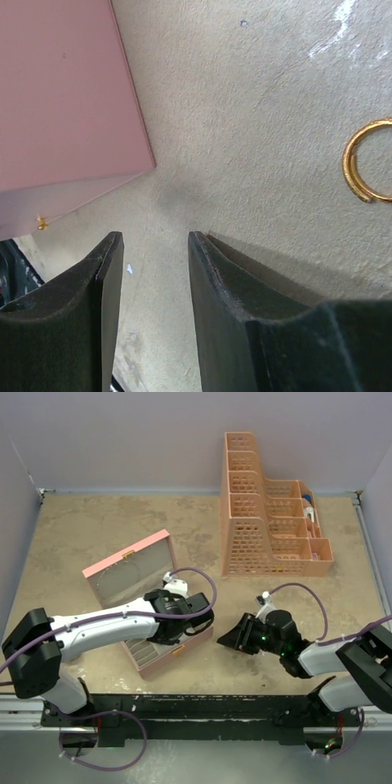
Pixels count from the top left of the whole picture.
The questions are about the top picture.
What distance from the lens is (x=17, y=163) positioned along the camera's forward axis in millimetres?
123

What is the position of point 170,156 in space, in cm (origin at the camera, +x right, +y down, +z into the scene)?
(-1.2, -1.8, 15.8)

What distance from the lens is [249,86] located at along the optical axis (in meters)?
0.122

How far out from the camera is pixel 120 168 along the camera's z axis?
15.3 cm

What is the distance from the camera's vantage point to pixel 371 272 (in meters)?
0.103

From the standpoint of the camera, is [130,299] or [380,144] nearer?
[380,144]

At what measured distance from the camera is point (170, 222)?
0.166m

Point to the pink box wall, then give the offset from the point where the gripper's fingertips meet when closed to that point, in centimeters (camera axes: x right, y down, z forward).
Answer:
(43,89), offset (-4.4, -6.0, -1.2)

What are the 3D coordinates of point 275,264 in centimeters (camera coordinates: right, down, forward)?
(2.7, 2.4, 12.6)

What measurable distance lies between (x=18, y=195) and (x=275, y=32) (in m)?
0.107

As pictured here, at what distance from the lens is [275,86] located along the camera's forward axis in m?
0.115

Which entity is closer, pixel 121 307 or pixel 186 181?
pixel 186 181

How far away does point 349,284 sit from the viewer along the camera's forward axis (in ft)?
0.353

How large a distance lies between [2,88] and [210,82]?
78 mm

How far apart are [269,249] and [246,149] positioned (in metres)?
0.036

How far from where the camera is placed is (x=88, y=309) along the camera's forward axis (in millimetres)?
73

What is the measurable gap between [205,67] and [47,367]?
0.374 ft

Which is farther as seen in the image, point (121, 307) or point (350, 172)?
point (121, 307)
